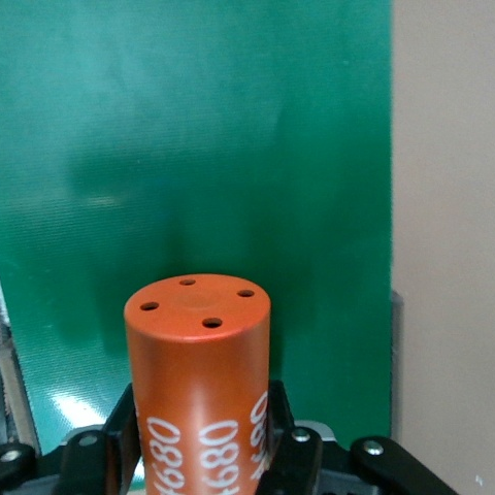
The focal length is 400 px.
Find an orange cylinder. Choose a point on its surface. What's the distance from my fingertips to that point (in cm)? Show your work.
Where the fingertips would meet: pixel (206, 403), depth ≈ 16.4 cm
Orange cylinder: pixel (197, 327), depth ≈ 11.1 cm
Forward = object depth - fingertip depth = 11.1 - 16.4 = -5.3 cm
Right of the fingertips ≈ 0.1 cm
Down from the fingertips ≈ -4.1 cm
Straight-line distance = √(forward² + right² + down²) = √((-5.3)² + 0.1² + (-4.1)²) = 6.7 cm
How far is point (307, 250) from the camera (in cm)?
15.5
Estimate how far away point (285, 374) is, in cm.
16.7
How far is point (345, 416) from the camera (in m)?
0.175
